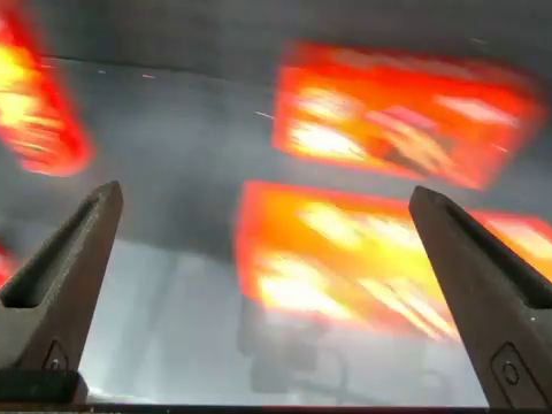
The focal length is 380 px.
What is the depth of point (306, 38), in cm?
32.9
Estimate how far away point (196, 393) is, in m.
0.276
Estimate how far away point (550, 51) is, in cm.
29.8
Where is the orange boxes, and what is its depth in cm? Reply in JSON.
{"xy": [405, 98], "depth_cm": 32.0}
